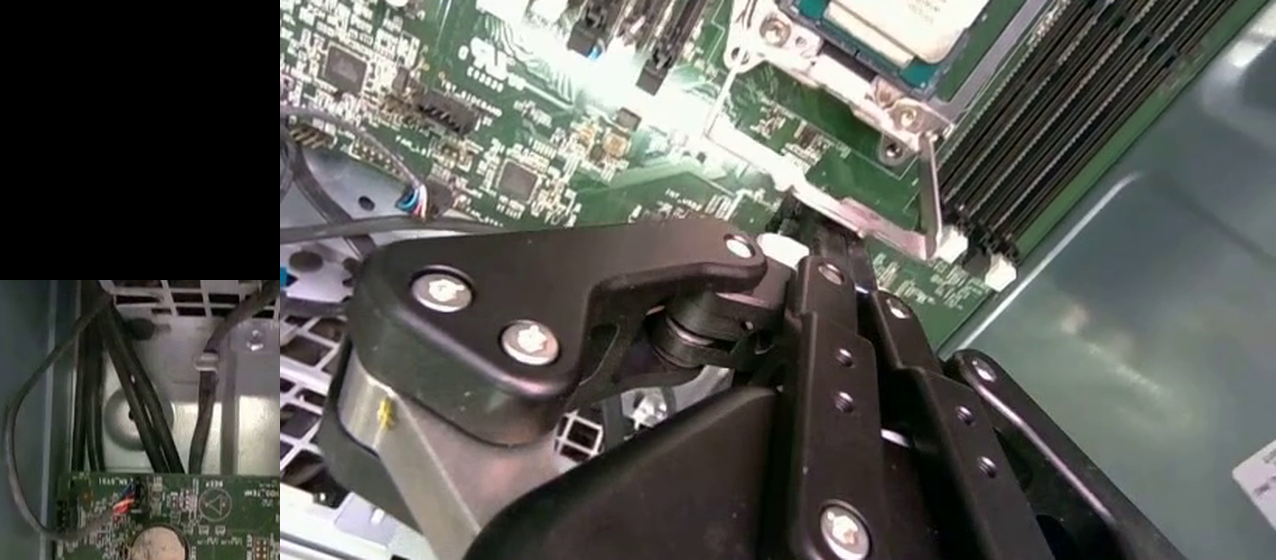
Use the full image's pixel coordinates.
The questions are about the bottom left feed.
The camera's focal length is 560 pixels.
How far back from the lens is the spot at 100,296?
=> ~21.5 centimetres
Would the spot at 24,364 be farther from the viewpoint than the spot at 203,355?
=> no
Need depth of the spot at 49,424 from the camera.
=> ~22.1 centimetres
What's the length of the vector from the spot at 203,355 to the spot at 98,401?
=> ~4.8 centimetres
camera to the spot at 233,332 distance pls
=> ~23.1 centimetres
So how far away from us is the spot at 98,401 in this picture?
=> ~24.1 centimetres
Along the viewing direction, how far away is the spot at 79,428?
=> ~23.8 centimetres
